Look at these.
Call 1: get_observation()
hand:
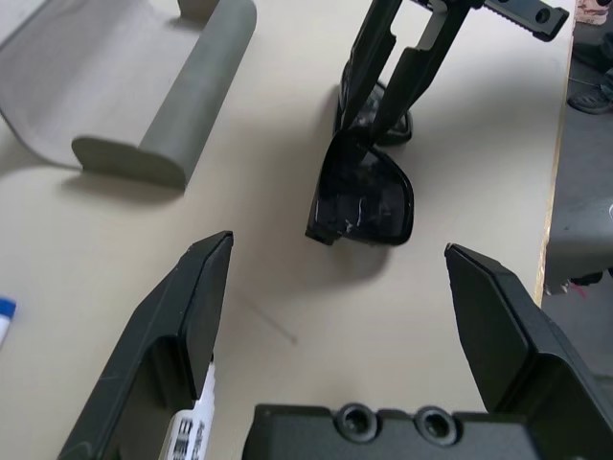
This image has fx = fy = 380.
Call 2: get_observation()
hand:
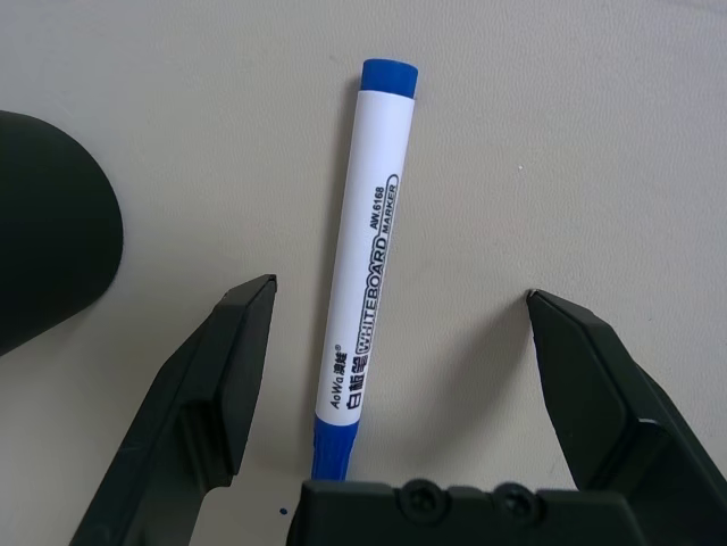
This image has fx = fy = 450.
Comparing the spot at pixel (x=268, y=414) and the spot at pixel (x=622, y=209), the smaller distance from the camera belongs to the spot at pixel (x=622, y=209).
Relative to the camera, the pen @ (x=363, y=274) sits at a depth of 12.1 cm.
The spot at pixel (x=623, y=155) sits 11.8 cm from the camera.
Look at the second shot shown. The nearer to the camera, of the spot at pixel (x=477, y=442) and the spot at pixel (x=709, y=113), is the spot at pixel (x=709, y=113).
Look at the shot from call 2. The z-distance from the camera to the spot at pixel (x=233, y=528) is 16.0 cm.
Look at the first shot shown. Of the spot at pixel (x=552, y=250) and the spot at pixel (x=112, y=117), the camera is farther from the spot at pixel (x=552, y=250).
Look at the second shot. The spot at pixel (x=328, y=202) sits 12.8 cm from the camera.
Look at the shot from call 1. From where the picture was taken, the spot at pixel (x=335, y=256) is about 19.1 cm away.
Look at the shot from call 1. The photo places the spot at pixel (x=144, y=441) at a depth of 7.3 cm.
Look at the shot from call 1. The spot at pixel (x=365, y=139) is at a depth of 21.1 cm.
